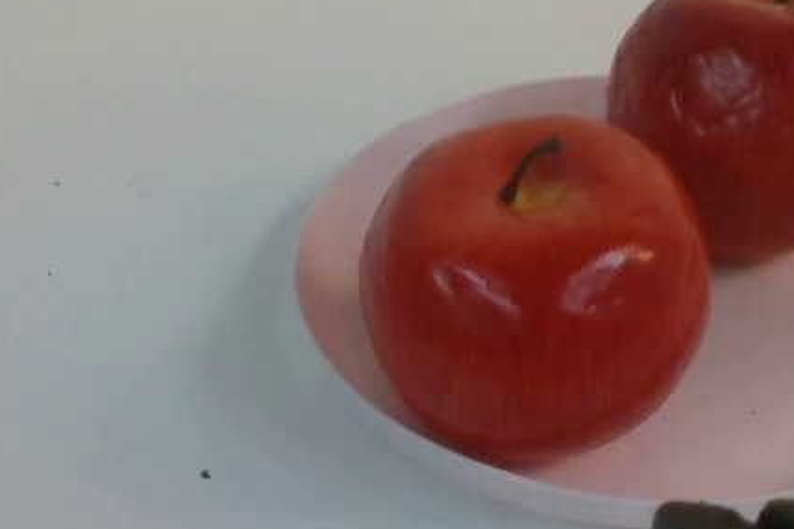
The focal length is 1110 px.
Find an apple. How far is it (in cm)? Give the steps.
Position in the image: (532, 289)
Edge pixels: (369, 338), (700, 239)
Size in the image = sqrt((700 - 369)^2 + (338 - 239)^2) = 345 px
Physical size ≈ 7.5 cm
Depth = focal length * physical size / size in the image = 1110 * 7.5 / 345 = 24.1 cm
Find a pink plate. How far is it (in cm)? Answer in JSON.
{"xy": [334, 289], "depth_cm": 32.8}
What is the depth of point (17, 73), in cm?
47.7
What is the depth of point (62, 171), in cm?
41.5
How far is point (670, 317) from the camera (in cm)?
23.0
